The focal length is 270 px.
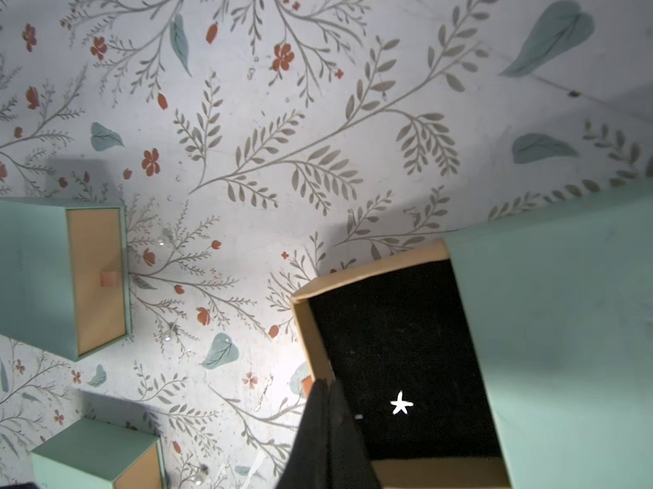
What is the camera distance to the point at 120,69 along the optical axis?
179 millimetres

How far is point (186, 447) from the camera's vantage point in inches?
8.09

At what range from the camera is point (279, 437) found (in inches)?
6.93

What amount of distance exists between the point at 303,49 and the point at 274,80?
0.82 inches

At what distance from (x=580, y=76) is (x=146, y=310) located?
10.61 inches

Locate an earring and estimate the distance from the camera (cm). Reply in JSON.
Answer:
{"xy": [401, 402], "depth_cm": 12.5}

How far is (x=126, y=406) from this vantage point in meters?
0.222

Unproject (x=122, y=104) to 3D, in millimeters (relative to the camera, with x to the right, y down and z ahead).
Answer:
(-135, -87, 183)

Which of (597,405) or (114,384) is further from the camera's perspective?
(114,384)

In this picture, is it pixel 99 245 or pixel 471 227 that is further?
pixel 99 245

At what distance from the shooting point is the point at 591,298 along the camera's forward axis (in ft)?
0.271

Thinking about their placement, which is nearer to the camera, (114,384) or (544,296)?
(544,296)

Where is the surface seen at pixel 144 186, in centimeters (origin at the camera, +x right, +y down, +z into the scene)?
(-12.2, -3.6, 18.6)

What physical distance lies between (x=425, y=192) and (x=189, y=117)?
0.143m

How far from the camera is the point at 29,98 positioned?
21.3cm

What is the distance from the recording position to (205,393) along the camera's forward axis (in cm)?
19.2

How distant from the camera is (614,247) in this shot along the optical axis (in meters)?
0.079

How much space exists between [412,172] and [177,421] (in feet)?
0.743
